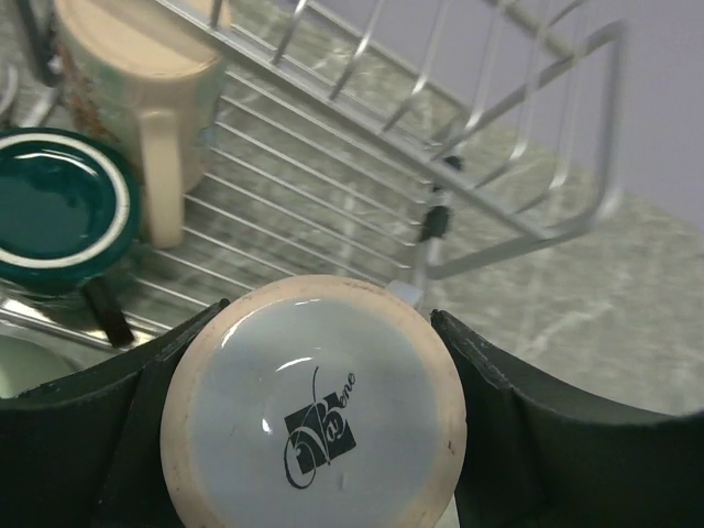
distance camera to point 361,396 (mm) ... 95
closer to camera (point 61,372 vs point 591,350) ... point 61,372
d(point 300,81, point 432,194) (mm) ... 228
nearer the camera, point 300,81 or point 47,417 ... point 47,417
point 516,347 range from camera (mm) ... 488
